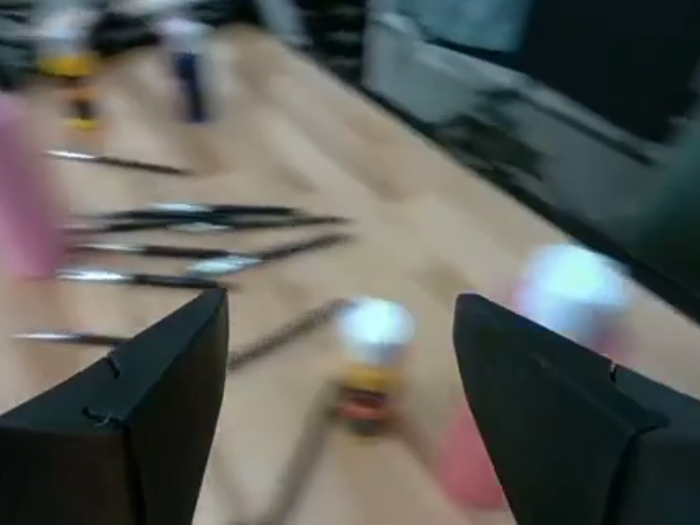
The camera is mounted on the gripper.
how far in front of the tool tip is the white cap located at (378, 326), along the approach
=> 0.124 m.
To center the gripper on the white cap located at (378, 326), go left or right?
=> Right.
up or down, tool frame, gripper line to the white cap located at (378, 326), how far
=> Down 0.071 m.
